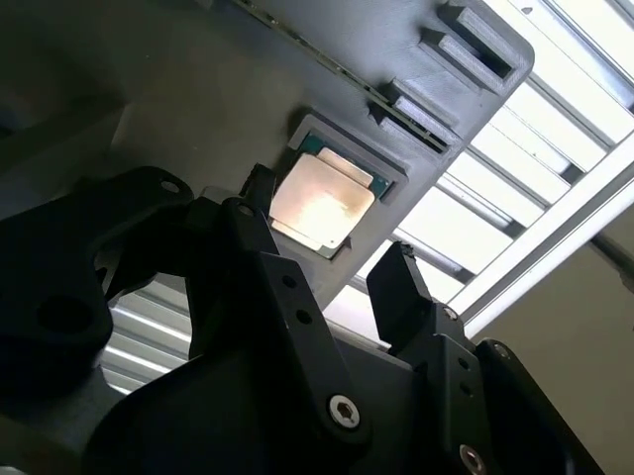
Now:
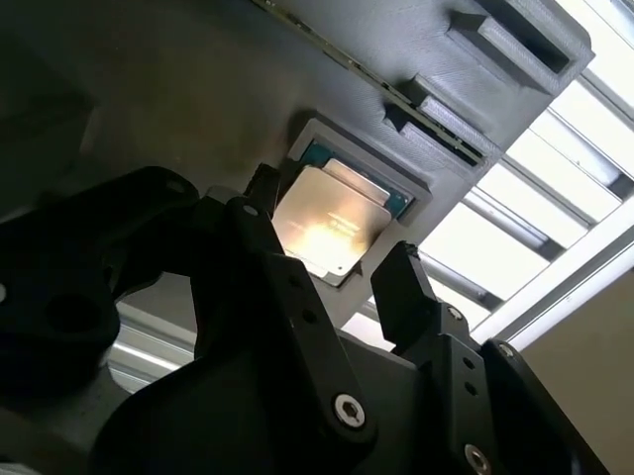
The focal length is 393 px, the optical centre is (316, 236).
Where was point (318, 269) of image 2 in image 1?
[313, 243]
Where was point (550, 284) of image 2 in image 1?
[515, 259]
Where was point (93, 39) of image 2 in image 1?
[128, 48]
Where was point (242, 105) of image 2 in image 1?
[249, 103]
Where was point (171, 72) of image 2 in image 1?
[192, 76]
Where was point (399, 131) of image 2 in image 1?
[379, 124]
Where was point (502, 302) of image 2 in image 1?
[474, 276]
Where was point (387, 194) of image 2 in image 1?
[371, 177]
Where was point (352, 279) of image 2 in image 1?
[342, 252]
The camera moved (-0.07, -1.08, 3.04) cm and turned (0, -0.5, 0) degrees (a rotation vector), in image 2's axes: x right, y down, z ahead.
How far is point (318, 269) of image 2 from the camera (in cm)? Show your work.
Same point in image 1: (313, 243)
Lens distortion: small
With the camera's turn undone = (313, 243) rotated by (0, 0.5, 0) degrees = (316, 243)
Disparity in y = 243 - 269 = -26 px
Pixels from centre = 243 - 236 = 7 px
Depth = (focal length * move down - pixels from centre * move ahead) / disparity = (393 * (-1.08) - 7 * 3.04) / (-26) = (-424.44 - 21.28) / (-26) = -445.72 / (-26) = 17.1 cm
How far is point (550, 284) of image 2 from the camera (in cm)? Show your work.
Same point in image 1: (515, 259)
Lens distortion: small
With the camera's turn undone = (515, 259) rotated by (0, 0.5, 0) degrees = (519, 259)
Disparity in x = 519 - 550 = -31 px
Pixels from centre = 519 - 316 = 203 px
Depth = (focal length * move right - pixels from centre * move ahead) / disparity = (393 * (-0.07) - 203 * 3.04) / (-31) = (-27.51 - 617.12) / (-31) = -644.63 / (-31) = 20.8 cm
